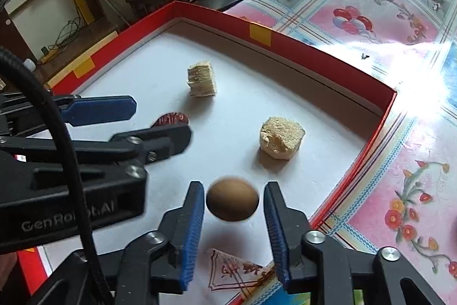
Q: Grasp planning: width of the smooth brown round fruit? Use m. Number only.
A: 0.024
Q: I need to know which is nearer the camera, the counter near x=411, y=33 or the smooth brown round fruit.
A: smooth brown round fruit
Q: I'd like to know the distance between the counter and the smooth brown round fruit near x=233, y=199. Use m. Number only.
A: 0.271
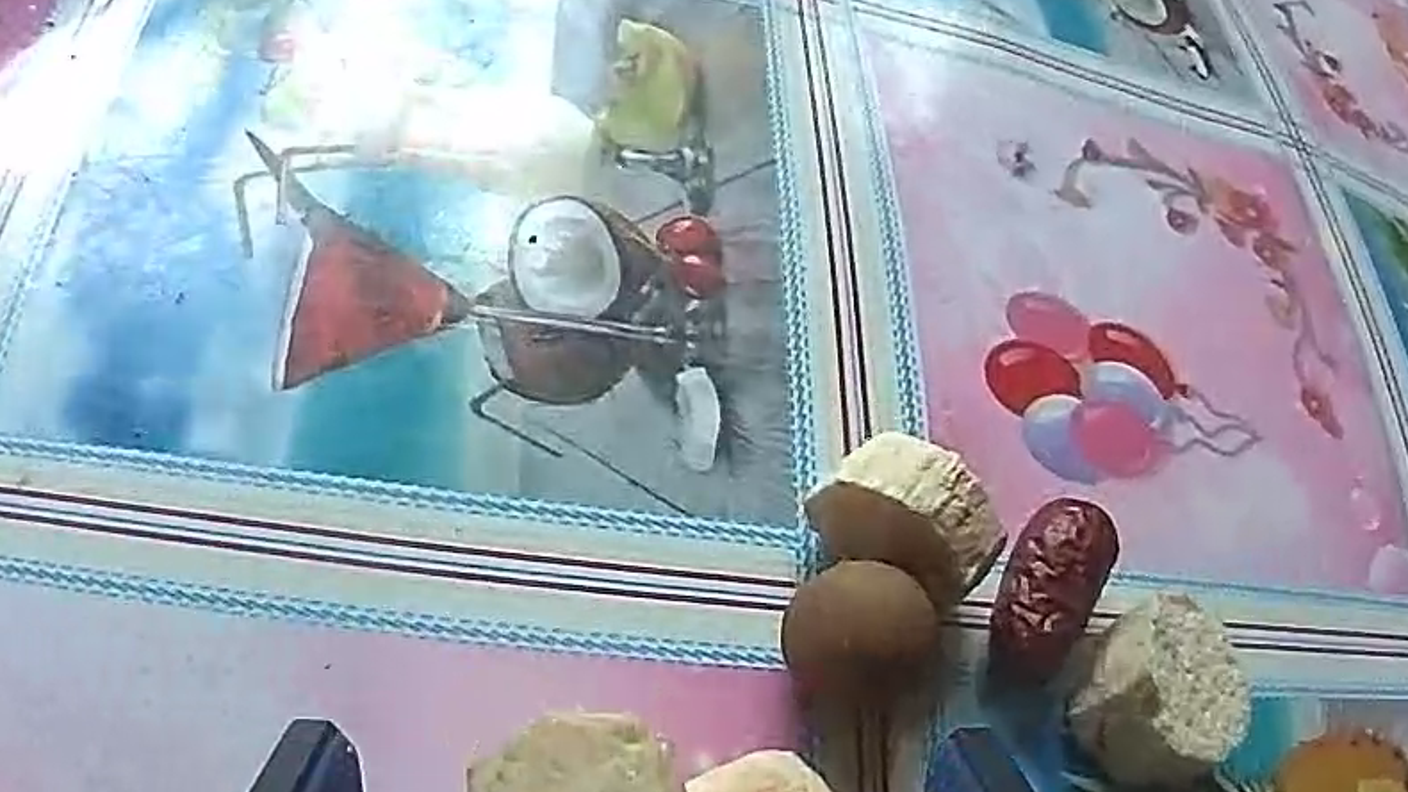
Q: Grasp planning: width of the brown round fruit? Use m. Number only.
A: 0.021
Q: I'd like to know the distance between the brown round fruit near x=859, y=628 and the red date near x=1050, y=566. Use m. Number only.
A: 0.039
